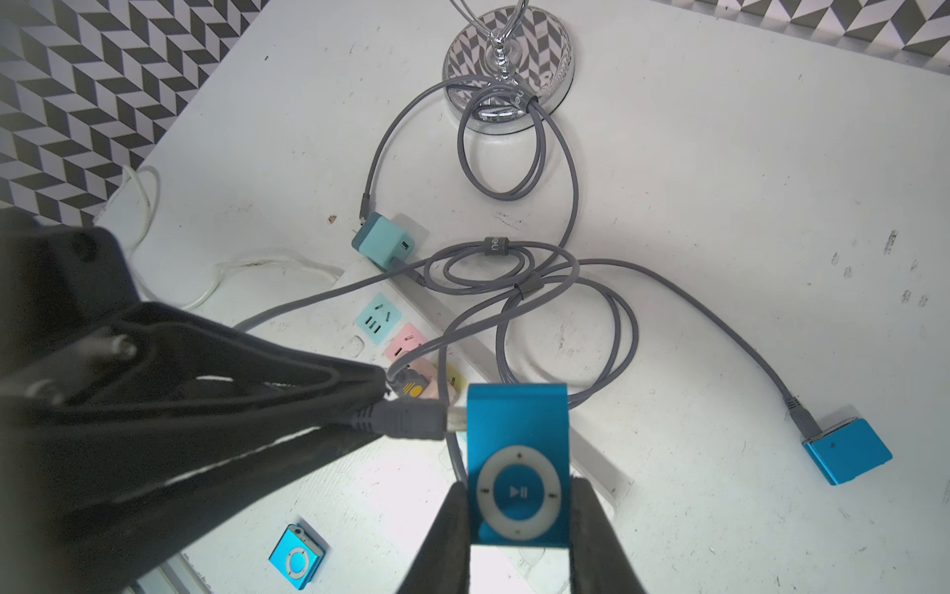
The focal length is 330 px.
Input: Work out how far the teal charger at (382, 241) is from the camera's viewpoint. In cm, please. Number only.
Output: 32.4
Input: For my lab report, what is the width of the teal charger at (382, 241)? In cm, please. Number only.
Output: 5.6
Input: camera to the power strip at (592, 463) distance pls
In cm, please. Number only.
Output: 26.4
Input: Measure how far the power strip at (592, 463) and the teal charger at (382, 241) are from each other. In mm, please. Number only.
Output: 262
